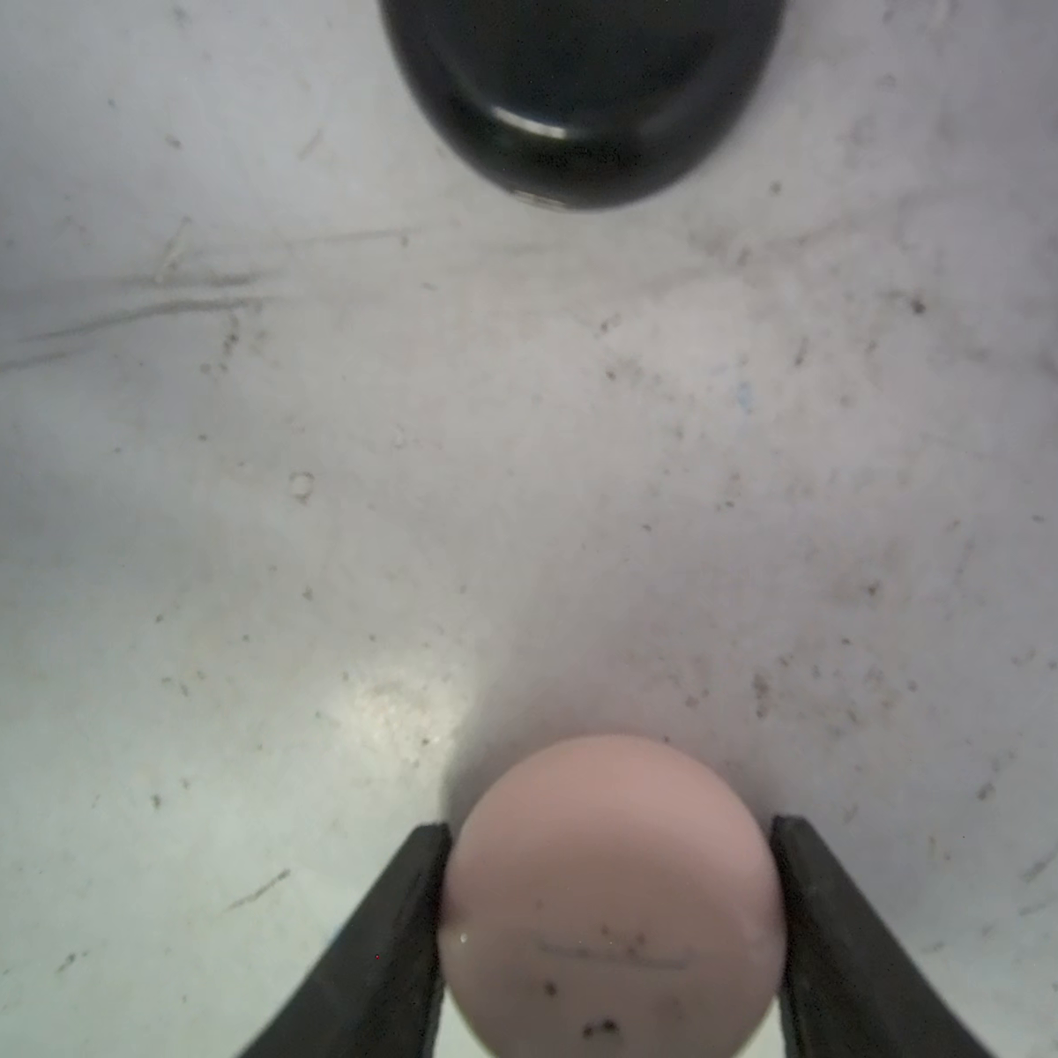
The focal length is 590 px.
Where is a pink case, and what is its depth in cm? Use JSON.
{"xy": [608, 914], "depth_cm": 7.5}
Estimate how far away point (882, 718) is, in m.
0.095
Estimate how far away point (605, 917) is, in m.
0.075
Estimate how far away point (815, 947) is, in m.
0.075
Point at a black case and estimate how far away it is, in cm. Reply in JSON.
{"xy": [579, 100], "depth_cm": 6.7}
